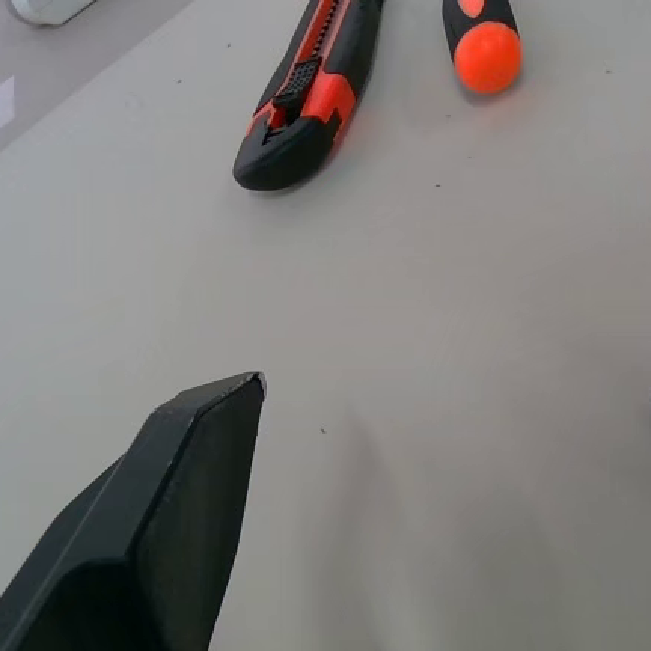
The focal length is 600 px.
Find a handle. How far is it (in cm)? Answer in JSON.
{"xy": [479, 26], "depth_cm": 18.2}
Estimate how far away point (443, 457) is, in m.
0.136
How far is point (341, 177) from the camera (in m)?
0.202
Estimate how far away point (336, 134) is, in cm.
20.9
